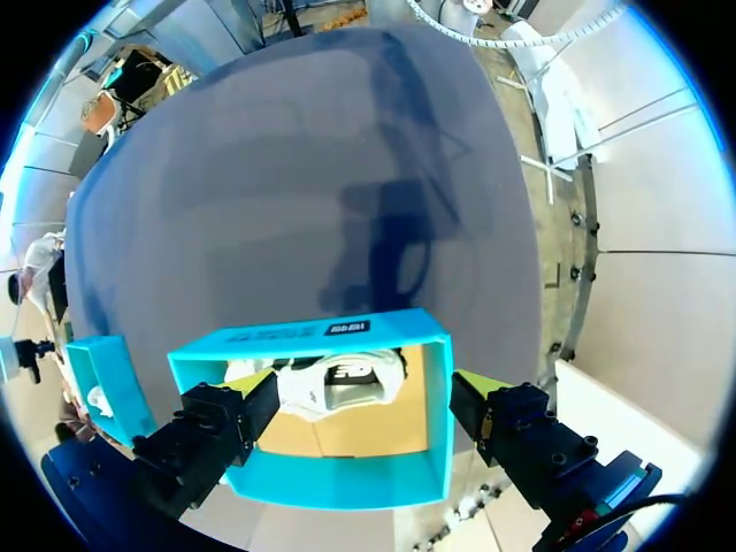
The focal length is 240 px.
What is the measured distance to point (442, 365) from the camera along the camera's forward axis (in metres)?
0.249

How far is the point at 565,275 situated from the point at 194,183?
1698mm

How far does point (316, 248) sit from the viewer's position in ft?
1.216

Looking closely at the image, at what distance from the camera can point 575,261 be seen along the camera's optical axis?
1085mm

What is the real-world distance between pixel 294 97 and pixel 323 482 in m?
0.717

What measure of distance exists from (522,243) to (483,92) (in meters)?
0.317

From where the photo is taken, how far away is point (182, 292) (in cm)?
38.6

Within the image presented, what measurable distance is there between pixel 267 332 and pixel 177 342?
0.274 meters

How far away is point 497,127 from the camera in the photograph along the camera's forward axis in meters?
0.343

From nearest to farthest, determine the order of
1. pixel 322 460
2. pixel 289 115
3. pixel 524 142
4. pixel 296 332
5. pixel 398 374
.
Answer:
pixel 398 374 < pixel 296 332 < pixel 289 115 < pixel 322 460 < pixel 524 142

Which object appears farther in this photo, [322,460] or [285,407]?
[322,460]

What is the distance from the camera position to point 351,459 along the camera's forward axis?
38.7cm

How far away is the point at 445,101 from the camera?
0.343 m

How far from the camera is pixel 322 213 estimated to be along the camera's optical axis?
366 mm

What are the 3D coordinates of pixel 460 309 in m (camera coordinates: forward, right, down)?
(0.371, 0.152, 0.046)

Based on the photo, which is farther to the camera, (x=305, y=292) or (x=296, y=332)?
(x=305, y=292)

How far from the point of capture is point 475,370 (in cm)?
37.8

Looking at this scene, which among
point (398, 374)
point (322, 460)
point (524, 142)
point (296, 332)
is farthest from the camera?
point (524, 142)

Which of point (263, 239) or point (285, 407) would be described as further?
point (263, 239)

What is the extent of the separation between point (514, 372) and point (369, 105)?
0.557 m

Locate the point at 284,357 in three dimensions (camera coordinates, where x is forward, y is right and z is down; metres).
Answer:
(0.241, -0.087, 0.081)

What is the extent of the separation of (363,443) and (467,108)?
2.167 ft

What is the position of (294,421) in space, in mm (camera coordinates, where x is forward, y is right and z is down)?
(389, -134, 263)
